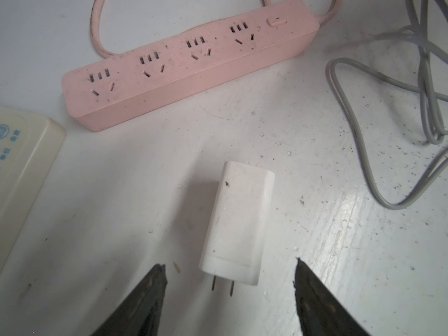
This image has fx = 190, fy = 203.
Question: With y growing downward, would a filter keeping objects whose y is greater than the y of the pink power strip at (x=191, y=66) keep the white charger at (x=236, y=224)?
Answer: yes

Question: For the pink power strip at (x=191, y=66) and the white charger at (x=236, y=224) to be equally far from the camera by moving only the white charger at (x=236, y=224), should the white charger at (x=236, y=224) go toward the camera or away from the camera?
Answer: away from the camera

